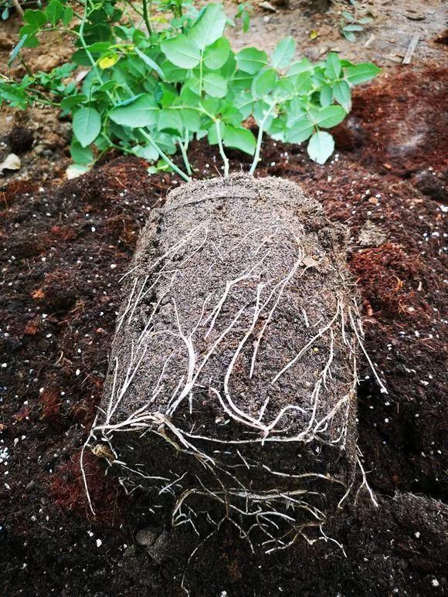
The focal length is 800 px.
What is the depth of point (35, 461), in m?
0.645
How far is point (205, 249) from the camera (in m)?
0.615
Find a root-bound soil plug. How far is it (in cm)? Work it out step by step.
Pixel: (236, 364)
Edges: (236, 175), (239, 530)
Apparent size = √((239 - 236)² + (530 - 175)²) = 355 px
Actual size ≈ 25.4 cm
Distance = focal length × actual size / apparent size = 800 × 25.4 / 355 = 57.2 cm
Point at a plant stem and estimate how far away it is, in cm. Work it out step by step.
Pixel: (259, 141)
Edges: (251, 174), (271, 106)
Apparent size = √((271 - 251)² + (174 - 106)²) = 71 px
Actual size ≈ 6.7 cm
Distance = focal length × actual size / apparent size = 800 × 6.7 / 71 = 75.5 cm
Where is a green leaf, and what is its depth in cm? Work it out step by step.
Pixel: (136, 112)
Edges: (110, 117), (157, 107)
Apparent size = √((157 - 110)² + (117 - 107)²) = 48 px
Actual size ≈ 4.4 cm
Distance = focal length × actual size / apparent size = 800 × 4.4 / 48 = 73.3 cm
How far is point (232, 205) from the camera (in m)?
0.646
